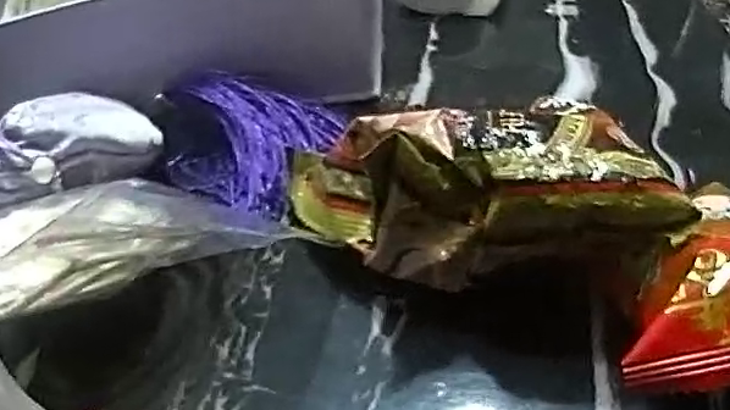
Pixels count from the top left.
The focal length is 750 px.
If tape were laid horizontally from the left edge of the picture, which would it reach using less tape, the red packet at [726, 303] or the gold wrapper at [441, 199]?
a. the red packet
b. the gold wrapper

b

Panning a tight window horizontally from the gold wrapper toward the red packet at [726, 303]: is that a pan to the right or left?
a. right
b. left

a

